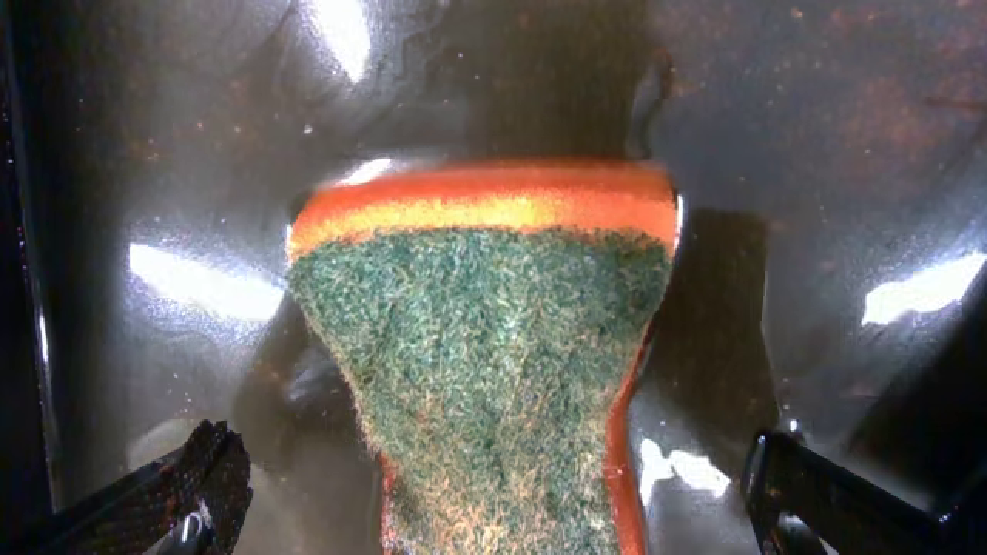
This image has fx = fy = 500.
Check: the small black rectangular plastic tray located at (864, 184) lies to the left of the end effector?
no
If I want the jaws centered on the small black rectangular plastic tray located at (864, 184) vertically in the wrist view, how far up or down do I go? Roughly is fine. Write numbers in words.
five centimetres up
